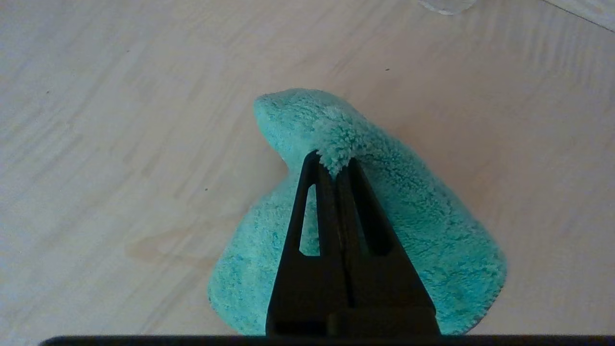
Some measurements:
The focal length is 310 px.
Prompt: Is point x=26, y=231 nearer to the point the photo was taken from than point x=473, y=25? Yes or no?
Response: yes

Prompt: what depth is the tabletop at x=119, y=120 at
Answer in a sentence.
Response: The depth is 24.7 cm.

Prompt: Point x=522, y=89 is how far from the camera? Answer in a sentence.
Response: The camera is 25.0 cm from point x=522, y=89.

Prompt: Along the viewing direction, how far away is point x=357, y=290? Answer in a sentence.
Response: I'd estimate 7.1 cm.

